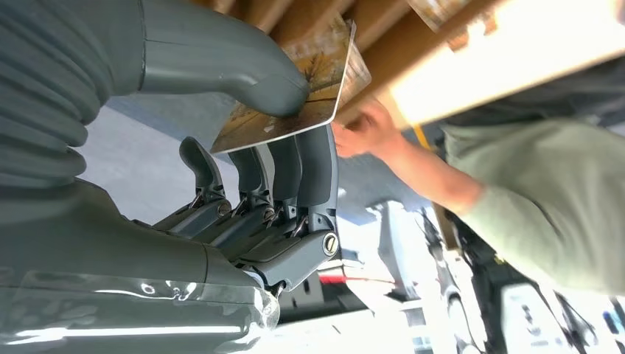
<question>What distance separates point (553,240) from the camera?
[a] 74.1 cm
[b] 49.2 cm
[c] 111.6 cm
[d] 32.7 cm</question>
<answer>b</answer>
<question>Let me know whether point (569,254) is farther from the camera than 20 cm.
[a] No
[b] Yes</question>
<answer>b</answer>
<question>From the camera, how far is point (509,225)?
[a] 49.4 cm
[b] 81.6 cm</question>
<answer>a</answer>
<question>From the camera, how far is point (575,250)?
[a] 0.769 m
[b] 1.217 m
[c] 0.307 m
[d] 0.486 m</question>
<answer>d</answer>
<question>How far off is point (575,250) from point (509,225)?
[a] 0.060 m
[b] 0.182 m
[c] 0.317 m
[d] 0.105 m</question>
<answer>d</answer>
